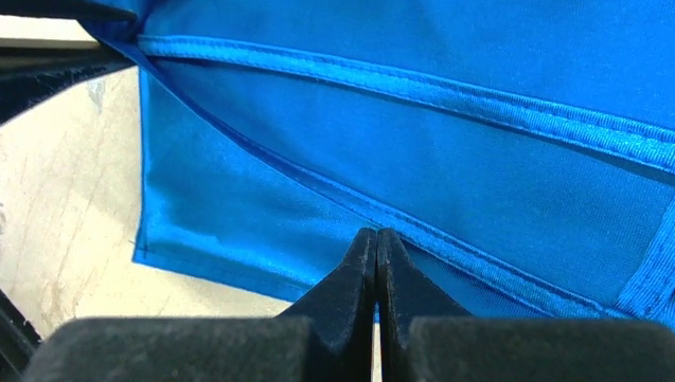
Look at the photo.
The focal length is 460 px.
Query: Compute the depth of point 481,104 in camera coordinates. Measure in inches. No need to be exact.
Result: about 5 in
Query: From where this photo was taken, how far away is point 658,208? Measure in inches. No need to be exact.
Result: about 4 in
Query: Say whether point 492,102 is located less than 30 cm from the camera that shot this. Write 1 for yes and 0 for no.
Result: 1
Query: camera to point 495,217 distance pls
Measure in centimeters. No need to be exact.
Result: about 13 cm
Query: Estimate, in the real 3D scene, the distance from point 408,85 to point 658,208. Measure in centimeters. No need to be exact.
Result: about 8 cm
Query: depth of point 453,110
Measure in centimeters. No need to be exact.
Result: about 13 cm
